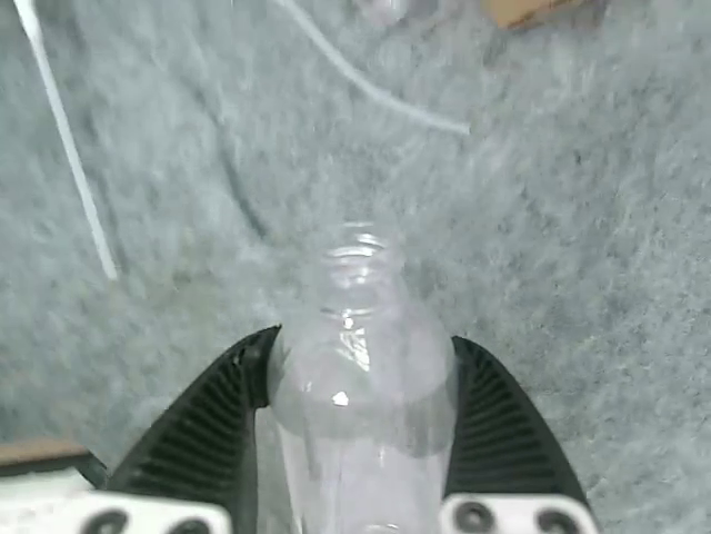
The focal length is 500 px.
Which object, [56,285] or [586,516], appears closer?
[586,516]

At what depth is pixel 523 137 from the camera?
20.5cm

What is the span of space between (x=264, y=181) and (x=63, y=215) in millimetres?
75

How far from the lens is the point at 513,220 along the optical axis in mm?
214

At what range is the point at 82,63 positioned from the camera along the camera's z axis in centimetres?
17.5

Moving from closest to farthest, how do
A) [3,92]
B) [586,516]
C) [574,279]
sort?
[586,516] → [3,92] → [574,279]

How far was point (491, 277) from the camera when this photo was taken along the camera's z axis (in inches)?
8.63

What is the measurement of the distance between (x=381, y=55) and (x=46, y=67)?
11.8cm

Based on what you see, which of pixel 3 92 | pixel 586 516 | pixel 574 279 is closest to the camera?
pixel 586 516

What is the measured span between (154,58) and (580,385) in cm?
22.8

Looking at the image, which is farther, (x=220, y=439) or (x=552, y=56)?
(x=552, y=56)

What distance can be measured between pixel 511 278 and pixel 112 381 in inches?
6.83

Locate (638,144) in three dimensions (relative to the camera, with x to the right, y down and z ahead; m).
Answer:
(0.115, -0.052, 0.213)

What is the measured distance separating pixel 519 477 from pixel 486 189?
0.142m

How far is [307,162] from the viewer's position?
0.196m

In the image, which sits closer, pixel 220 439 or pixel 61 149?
pixel 220 439

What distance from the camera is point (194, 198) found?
7.59 inches

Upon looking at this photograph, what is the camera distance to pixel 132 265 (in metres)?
0.196

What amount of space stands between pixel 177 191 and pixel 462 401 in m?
0.137

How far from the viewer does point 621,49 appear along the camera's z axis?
201 millimetres

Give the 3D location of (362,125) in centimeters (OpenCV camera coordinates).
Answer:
(-0.1, -5.6, 19.5)

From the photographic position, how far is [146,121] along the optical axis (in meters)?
0.183

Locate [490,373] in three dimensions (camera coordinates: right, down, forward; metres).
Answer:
(0.029, 0.024, 0.115)
